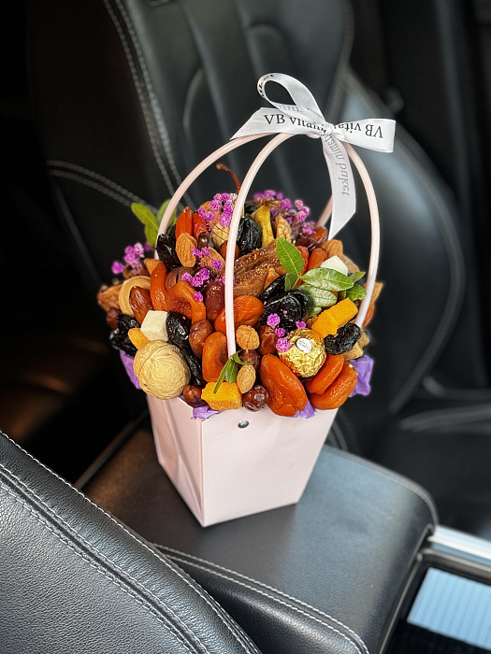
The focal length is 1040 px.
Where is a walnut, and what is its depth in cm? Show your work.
Position in the image: (161, 370)
Edges: (143, 346), (180, 394)
Span in pixels = √((180 − 143)² + (394 − 346)²) = 61 px
Actual span ≈ 3.9 cm
Distance = focal length × actual span ÷ span in pixels = 1040 × 3.9 ÷ 61 = 66.5 cm
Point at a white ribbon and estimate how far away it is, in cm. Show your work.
Position in the image: (325, 133)
Edges: (258, 82), (355, 198)
Span in pixels = √((355 − 258)² + (198 − 82)²) = 151 px
Actual span ≈ 9.9 cm
Distance = focal length × actual span ÷ span in pixels = 1040 × 9.9 ÷ 151 = 68.2 cm
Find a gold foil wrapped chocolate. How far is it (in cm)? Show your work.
Position in the image: (304, 352)
Edges: (301, 376), (307, 329)
Span in pixels = √((307 − 301)² + (376 − 329)²) = 47 px
Actual span ≈ 3.0 cm
Distance = focal length × actual span ÷ span in pixels = 1040 × 3.0 ÷ 47 = 66.4 cm
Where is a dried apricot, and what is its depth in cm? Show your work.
Position in the image: (281, 387)
Edges: (266, 355), (295, 413)
Span in pixels = √((295 − 266)² + (413 − 355)²) = 65 px
Actual span ≈ 4.2 cm
Distance = focal length × actual span ÷ span in pixels = 1040 × 4.2 ÷ 65 = 67.2 cm
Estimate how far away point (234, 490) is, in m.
0.769
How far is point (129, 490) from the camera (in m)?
0.827
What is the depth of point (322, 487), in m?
0.836
